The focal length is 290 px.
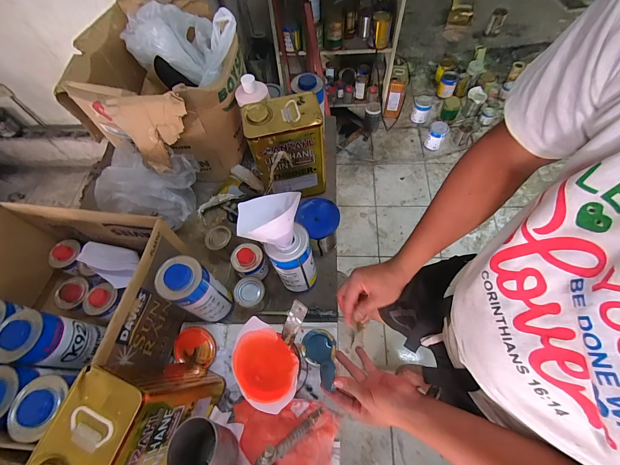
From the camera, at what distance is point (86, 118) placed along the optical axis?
0.709 metres

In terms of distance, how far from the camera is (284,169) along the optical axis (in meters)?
0.695

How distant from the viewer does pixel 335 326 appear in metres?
0.633

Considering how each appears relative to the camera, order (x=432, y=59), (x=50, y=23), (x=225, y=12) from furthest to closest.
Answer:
1. (x=432, y=59)
2. (x=50, y=23)
3. (x=225, y=12)

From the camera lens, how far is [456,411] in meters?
0.402

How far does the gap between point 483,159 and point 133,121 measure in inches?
26.45

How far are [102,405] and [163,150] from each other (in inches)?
20.16

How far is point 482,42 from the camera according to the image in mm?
2244

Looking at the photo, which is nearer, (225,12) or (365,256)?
(225,12)

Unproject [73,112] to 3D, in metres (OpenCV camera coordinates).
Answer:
(-0.567, -0.290, 0.698)

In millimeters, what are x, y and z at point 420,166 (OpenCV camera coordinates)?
(649, -386, 1703)

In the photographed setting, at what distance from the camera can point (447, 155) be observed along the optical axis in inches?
68.24

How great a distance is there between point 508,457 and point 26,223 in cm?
94.0

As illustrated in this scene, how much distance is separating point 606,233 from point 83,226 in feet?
2.714

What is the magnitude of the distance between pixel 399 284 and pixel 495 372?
17.8 cm

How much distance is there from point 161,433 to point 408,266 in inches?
17.43

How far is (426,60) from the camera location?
2209 millimetres

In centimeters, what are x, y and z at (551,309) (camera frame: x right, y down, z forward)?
(22.9, 7.3, 27.6)

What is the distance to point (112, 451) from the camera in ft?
1.125

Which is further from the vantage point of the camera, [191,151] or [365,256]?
[365,256]

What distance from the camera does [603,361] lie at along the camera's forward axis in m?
0.226

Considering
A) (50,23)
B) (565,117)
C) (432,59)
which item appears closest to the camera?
(565,117)

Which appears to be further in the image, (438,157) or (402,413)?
(438,157)
